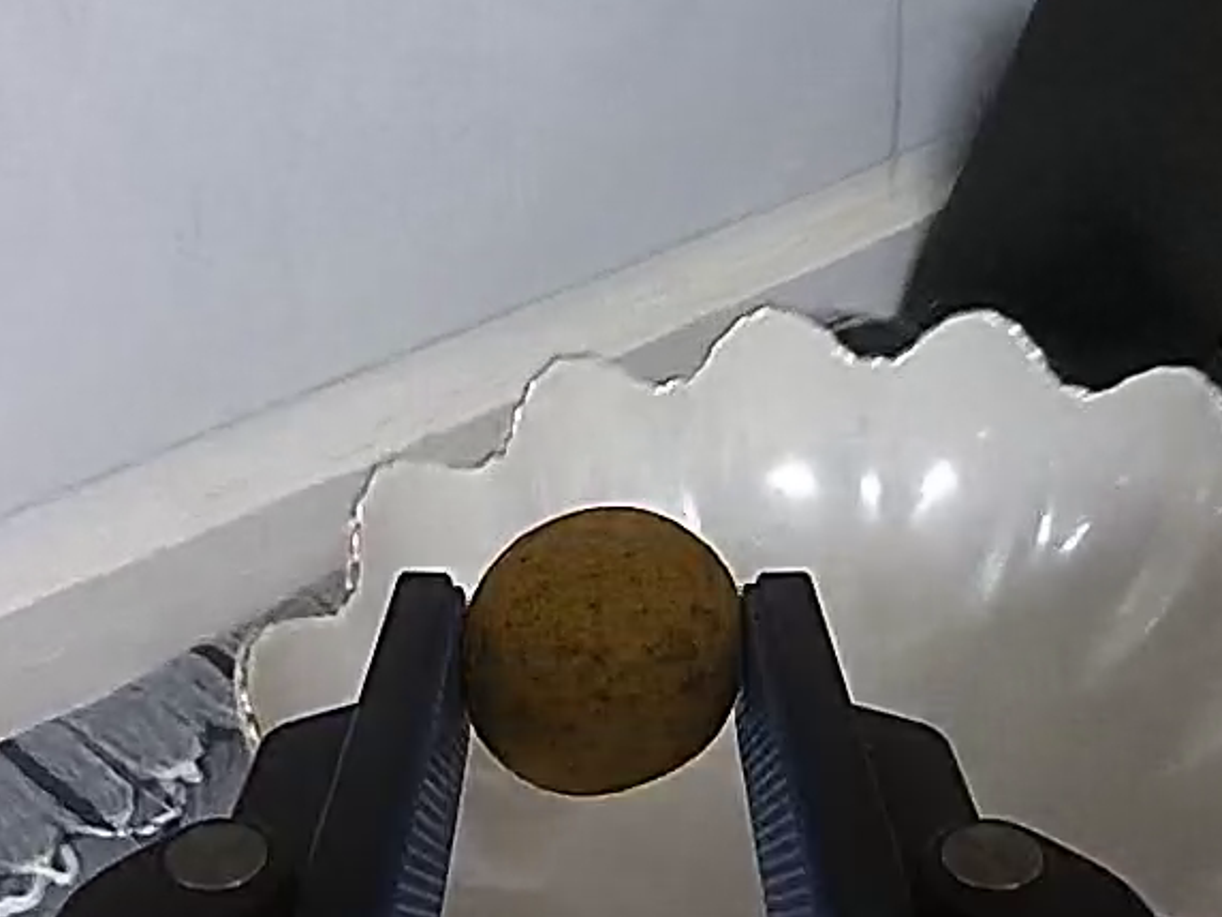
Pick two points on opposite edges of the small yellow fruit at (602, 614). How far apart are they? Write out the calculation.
Real size ≈ 2.6 cm
Edge pixels: (602, 509), (602, 794)
Apparent size = 794 - 509 = 285 px
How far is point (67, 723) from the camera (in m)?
0.337
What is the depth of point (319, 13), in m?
0.328
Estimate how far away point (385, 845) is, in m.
0.079
